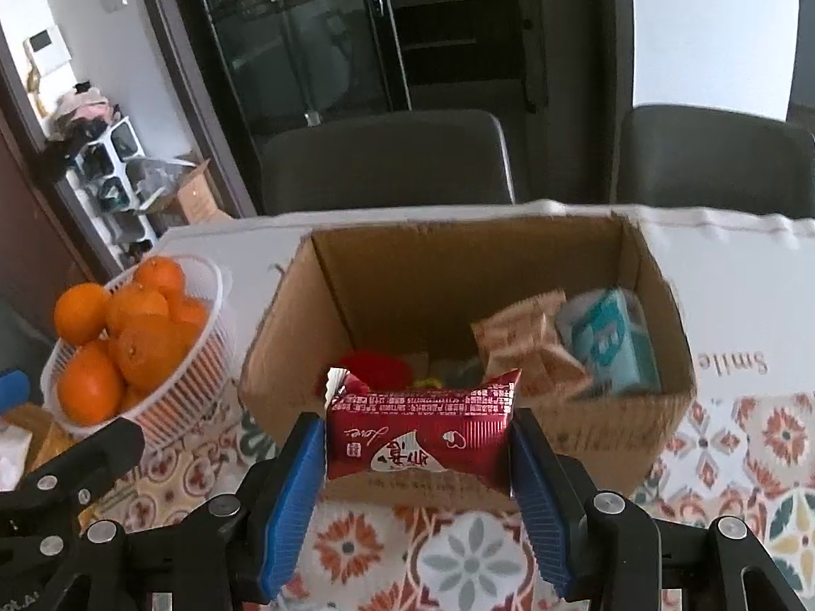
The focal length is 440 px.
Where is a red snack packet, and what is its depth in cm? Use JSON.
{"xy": [416, 428], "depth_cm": 10.8}
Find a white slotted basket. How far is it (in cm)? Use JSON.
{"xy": [177, 406], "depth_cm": 35.9}
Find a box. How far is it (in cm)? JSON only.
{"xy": [397, 288], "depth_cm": 33.7}
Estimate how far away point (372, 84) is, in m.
1.359
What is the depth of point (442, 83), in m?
2.991
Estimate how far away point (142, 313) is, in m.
0.364
